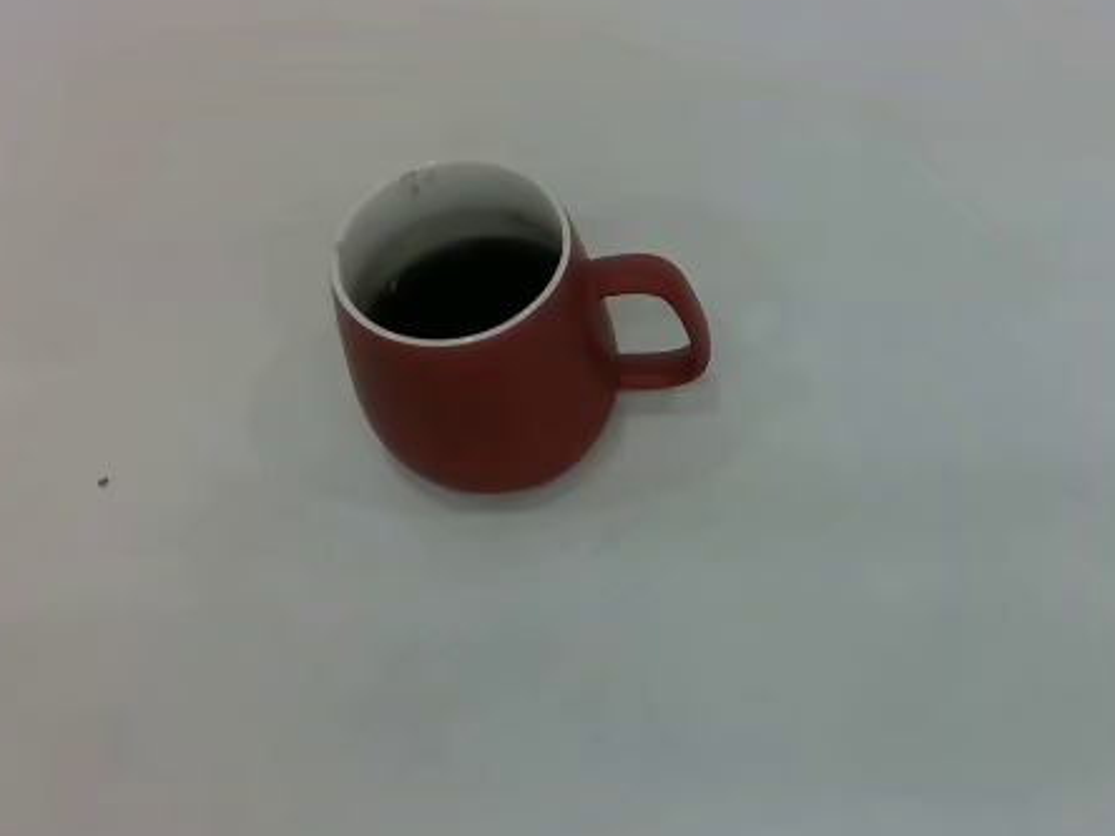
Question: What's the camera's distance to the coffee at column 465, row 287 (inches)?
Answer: Roughly 21.9 in.

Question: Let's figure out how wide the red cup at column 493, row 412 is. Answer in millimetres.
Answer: I'd put it at 97 mm.

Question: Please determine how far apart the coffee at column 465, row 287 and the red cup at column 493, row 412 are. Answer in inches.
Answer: Around 2.6 in.

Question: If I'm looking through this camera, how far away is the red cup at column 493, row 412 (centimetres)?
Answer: It's about 51.8 cm away.

